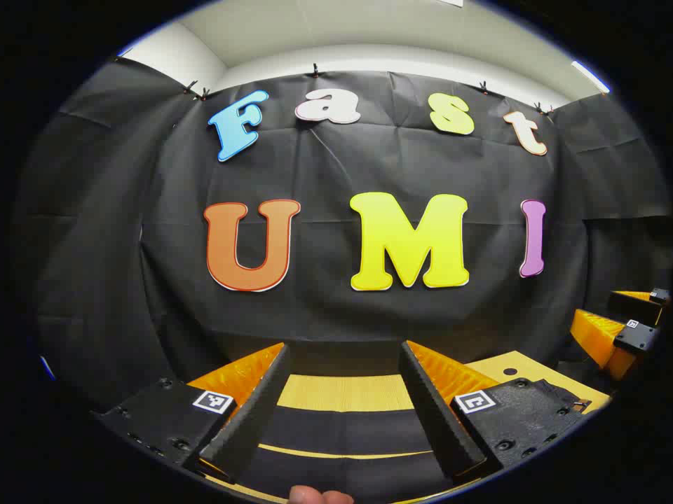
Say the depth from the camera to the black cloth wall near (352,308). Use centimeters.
About 58.5cm.
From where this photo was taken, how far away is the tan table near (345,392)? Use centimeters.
About 49.5cm.
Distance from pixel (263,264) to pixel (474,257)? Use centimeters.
About 58.0cm.
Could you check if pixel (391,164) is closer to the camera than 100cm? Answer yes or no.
Yes.
